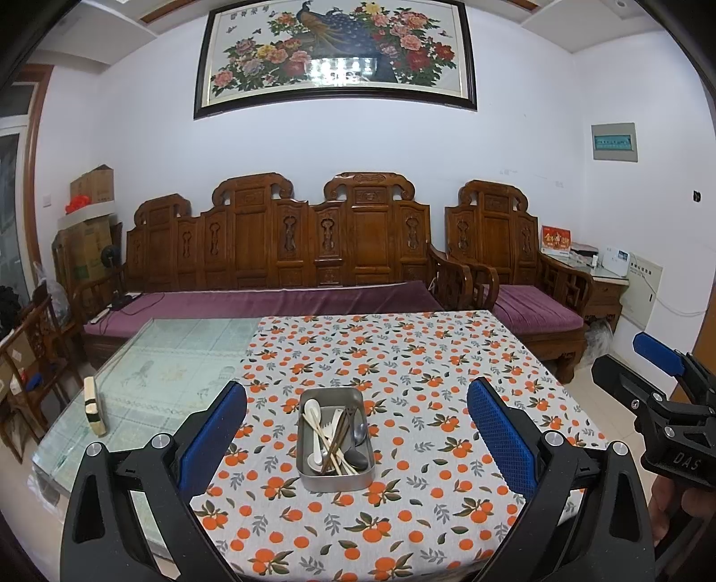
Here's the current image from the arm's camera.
the worktop at (x=448, y=358) camera depth: 0.71 m
the tin at (x=313, y=479) camera distance: 0.35 m
camera-to-surface at (x=245, y=174) distance: 1.44 m
Euclidean distance the worktop at (x=448, y=358) to the surface at (x=583, y=221): 1.89 m
spatial distance the utensils at (x=336, y=437) to the tin at (x=313, y=479): 0.11 m
farther from viewpoint the surface at (x=498, y=137) vs the utensils at (x=336, y=437): the surface at (x=498, y=137)
d(the surface at (x=384, y=400), the surface at (x=573, y=183)): 2.14 m
range to the surface at (x=583, y=221): 1.53 m
